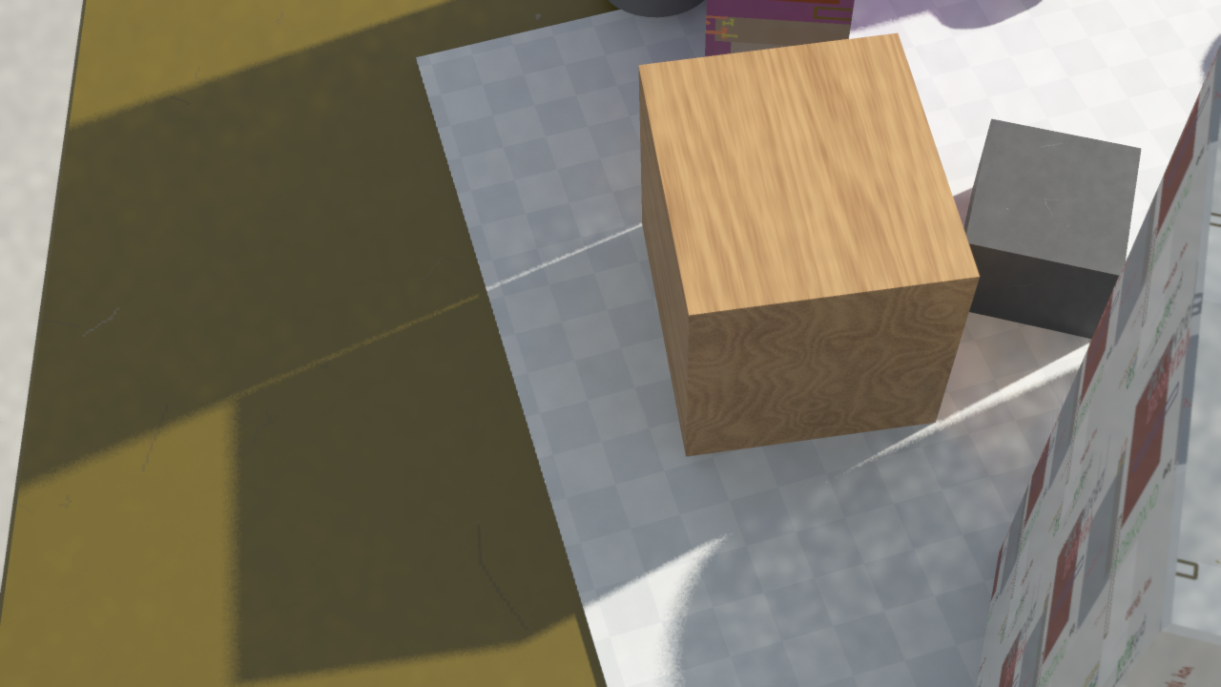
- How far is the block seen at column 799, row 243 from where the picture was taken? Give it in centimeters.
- 33.0 centimetres
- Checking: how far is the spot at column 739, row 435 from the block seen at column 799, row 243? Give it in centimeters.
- 6.0 centimetres
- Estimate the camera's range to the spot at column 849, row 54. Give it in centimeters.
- 36.0 centimetres
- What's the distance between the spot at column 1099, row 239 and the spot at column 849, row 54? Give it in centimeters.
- 7.8 centimetres
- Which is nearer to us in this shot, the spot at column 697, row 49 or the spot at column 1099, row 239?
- the spot at column 1099, row 239
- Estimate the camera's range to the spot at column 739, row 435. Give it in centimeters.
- 36.9 centimetres
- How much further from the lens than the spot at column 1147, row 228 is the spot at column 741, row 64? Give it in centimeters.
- 11.7 centimetres
